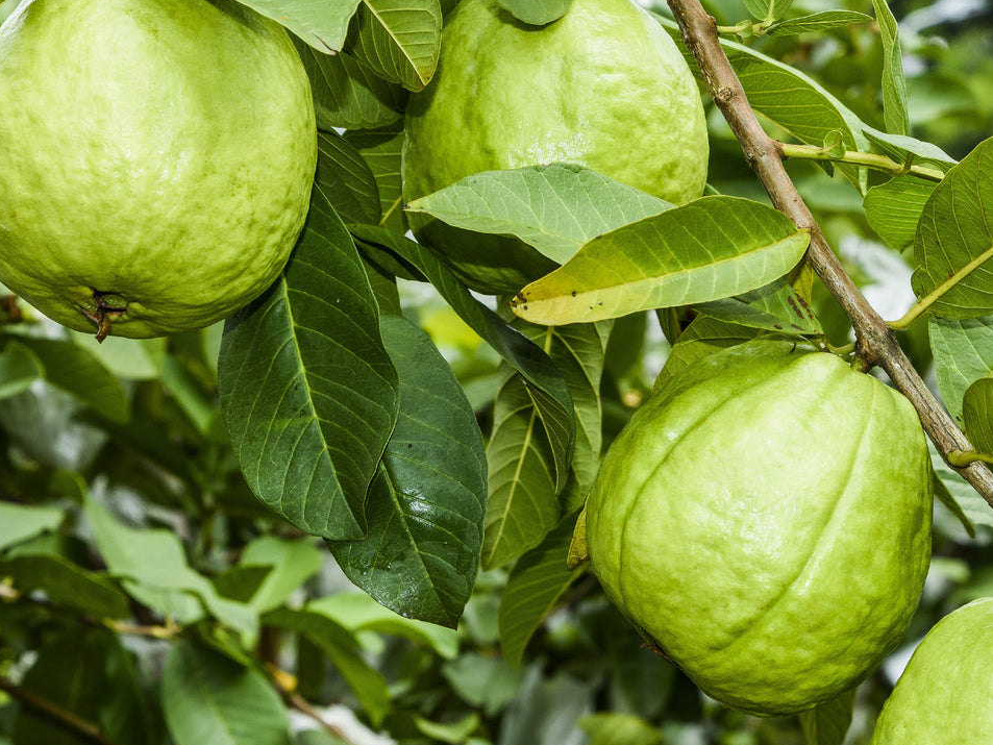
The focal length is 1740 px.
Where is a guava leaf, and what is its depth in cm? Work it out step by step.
Location: (312, 386)
Edges: (307, 530), (318, 190)
Apparent span = √((318 - 307)² + (530 - 190)²) = 340 px
Physical span ≈ 9.5 cm
Distance from the camera = focal length × physical span / apparent span = 1740 × 9.5 / 340 = 48.6 cm
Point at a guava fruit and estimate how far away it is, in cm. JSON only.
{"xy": [133, 148], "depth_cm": 42.9}
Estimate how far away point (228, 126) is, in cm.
44.0
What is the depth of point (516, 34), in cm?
49.1
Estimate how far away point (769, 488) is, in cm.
43.8
